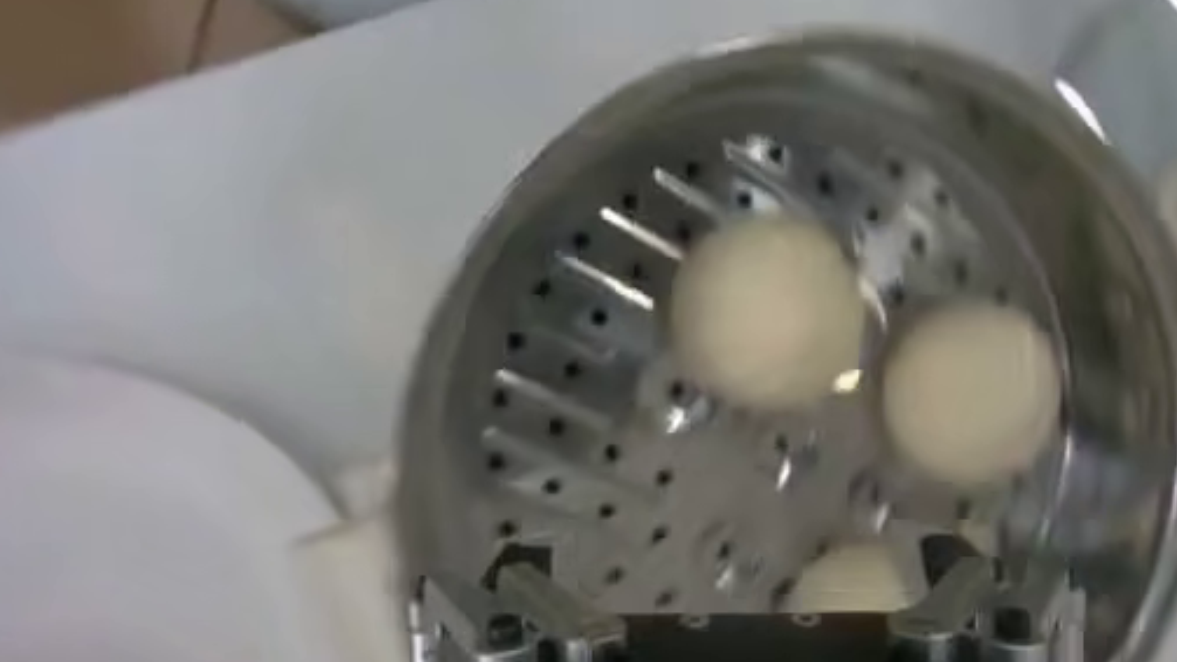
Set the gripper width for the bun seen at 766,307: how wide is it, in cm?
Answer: 7.5
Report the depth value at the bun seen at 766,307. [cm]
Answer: 28.1
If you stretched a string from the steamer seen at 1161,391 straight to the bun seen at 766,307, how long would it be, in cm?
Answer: 16.4
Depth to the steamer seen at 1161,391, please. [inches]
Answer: 12.0
